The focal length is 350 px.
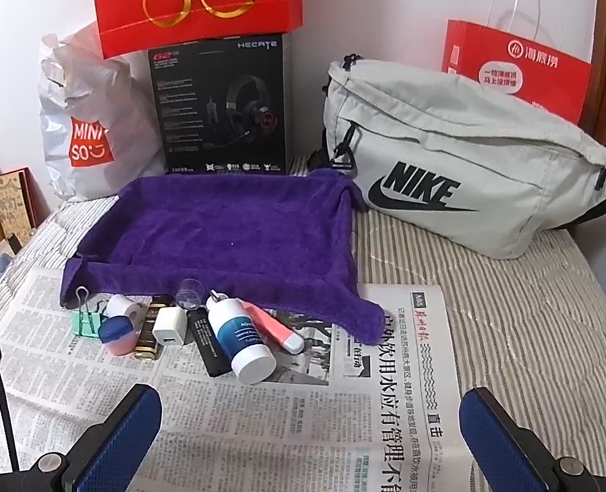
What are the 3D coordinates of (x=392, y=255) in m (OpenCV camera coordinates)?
(0.106, 0.010, 0.410)

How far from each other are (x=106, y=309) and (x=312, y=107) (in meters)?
0.46

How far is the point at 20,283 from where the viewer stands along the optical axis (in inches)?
15.39

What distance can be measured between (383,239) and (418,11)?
388 millimetres

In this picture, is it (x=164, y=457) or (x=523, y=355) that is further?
(x=523, y=355)

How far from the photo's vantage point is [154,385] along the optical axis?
0.908 feet

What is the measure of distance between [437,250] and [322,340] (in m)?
0.20

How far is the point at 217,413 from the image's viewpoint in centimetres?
25.7

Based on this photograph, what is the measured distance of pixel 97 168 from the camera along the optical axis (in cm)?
49.4

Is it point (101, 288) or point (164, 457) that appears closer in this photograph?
point (164, 457)

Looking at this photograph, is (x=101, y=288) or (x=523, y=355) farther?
(x=101, y=288)

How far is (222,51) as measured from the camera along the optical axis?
17.49 inches

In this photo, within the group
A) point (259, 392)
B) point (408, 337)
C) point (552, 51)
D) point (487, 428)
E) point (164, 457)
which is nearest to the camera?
point (487, 428)

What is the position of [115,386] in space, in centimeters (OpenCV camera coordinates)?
(-17.5, 12.4, 27.3)

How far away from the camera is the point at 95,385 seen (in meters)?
0.27

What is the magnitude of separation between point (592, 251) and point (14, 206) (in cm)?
134.8

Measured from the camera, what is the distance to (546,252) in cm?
41.8

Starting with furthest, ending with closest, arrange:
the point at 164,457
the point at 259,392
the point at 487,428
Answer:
the point at 259,392, the point at 164,457, the point at 487,428

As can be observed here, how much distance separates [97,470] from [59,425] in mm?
265

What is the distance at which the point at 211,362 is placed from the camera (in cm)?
29.0

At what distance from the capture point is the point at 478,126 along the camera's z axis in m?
0.38

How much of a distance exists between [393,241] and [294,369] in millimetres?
216

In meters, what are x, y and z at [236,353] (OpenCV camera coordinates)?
(-0.055, 0.086, 0.274)
